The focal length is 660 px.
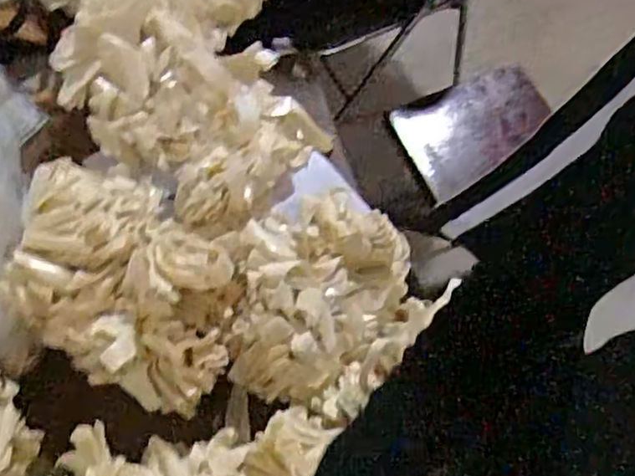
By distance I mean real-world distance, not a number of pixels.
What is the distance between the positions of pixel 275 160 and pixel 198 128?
115 millimetres

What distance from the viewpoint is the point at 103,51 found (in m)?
0.826

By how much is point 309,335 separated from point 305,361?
29 millimetres

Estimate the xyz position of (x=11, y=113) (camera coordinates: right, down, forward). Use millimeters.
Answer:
(-387, -158, 850)

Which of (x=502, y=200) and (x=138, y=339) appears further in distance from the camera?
(x=138, y=339)

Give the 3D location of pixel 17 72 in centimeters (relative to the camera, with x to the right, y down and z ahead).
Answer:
(-39.9, -22.0, 89.2)

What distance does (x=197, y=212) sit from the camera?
712 millimetres

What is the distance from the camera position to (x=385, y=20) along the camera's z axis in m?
1.429

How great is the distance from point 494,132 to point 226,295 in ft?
2.312

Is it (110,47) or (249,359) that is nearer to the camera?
(249,359)

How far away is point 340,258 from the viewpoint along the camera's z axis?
719 millimetres

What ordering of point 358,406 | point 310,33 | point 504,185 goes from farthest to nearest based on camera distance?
point 310,33
point 358,406
point 504,185

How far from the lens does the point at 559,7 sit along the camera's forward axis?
1.760 meters

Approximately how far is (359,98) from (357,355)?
1020mm

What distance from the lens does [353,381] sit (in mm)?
684

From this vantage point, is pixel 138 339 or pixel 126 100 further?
pixel 126 100

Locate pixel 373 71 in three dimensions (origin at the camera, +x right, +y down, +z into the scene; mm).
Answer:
(132, -391, 1562)

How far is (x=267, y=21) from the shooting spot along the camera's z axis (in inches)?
52.12

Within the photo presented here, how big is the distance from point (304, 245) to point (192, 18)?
0.365 m

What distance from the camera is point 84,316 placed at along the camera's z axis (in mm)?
692

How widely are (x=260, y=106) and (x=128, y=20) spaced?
0.206m

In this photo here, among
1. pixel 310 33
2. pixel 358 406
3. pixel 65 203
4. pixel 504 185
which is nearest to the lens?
pixel 504 185

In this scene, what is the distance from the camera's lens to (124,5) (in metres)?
0.844
